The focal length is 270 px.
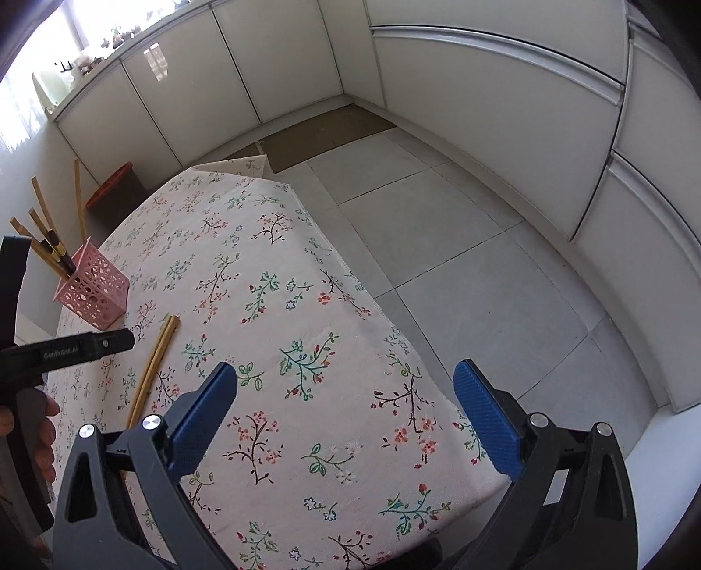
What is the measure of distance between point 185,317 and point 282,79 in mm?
1107

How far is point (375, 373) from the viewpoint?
7.02 inches

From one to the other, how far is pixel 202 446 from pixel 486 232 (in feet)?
2.036

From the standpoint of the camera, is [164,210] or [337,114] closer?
[164,210]

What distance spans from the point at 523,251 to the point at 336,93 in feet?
3.477

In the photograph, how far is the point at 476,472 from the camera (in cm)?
13.0

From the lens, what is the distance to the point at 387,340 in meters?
0.211

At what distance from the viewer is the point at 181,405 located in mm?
74

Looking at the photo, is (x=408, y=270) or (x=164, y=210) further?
(x=408, y=270)

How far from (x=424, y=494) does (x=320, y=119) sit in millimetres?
1304

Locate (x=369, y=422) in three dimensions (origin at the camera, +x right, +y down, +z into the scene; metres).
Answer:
(0.015, 0.086, 0.161)

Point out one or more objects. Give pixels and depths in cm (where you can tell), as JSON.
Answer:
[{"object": "holder", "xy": [94, 294]}, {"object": "grey tiled floor", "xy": [460, 246], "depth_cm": 53.6}, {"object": "dark red bin", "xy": [116, 189]}]

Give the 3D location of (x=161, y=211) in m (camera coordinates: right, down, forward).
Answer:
(-0.332, -0.141, 0.390)

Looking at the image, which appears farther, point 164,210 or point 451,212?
point 451,212

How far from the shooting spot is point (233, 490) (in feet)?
0.487

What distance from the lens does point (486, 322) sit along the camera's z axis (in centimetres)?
43.9

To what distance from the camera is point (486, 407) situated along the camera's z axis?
7.9cm

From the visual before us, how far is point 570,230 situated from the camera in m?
0.371
